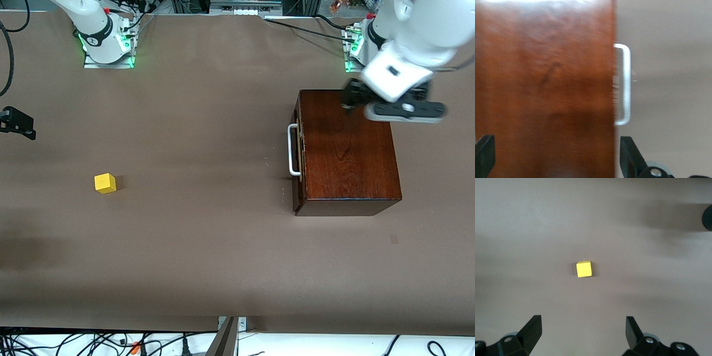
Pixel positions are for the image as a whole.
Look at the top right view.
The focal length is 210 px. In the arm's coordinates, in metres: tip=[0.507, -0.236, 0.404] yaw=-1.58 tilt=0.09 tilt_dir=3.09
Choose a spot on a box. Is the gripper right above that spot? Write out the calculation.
Box: pixel (539, 91)
Where the gripper would land: (565, 76)
Offset right in the image ≈ -0.045 m
Offset up in the image ≈ -0.026 m
Image right, in the arm's axes = (cos(yaw), sin(yaw)) = (cos(-1.58), sin(-1.58)) = (-0.009, -1.000)
Image up, in the arm's axes = (-sin(yaw), cos(yaw)) = (1.000, -0.009)
Move = offset right × image right + offset up × image up = -0.045 × (-0.009, -1.000) + (-0.026) × (1.000, -0.009) = (-0.026, 0.045) m
Goal = tip + move = (0.507, -0.236) + (-0.026, 0.045) = (0.481, -0.191) m
Length of the move = √((-0.026)² + 0.045²) = 0.052 m
Lined up (within 0.02 m)? 0.052 ≥ 0.02, so no
